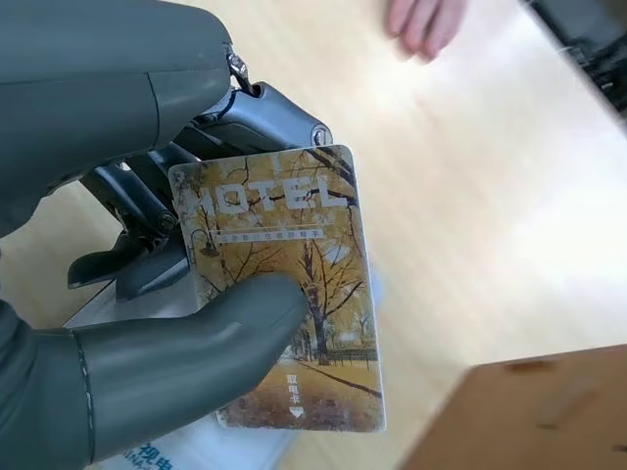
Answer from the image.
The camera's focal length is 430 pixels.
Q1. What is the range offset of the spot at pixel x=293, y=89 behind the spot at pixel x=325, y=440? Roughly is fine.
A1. 7 cm.

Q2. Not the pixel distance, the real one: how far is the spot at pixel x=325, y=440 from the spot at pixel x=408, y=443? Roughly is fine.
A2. 5 cm.

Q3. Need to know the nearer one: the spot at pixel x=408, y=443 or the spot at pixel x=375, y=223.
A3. The spot at pixel x=408, y=443.

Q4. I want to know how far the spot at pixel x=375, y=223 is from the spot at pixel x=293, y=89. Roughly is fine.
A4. 10 cm.

